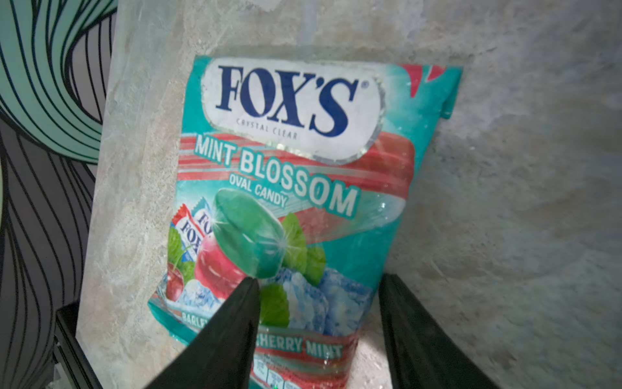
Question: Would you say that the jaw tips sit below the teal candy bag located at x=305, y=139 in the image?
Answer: yes

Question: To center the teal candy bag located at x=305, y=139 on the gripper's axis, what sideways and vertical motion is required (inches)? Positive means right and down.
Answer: (-0.3, -2.7)

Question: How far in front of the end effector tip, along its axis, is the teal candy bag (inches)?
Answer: 0.8

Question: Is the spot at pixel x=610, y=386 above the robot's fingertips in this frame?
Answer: no

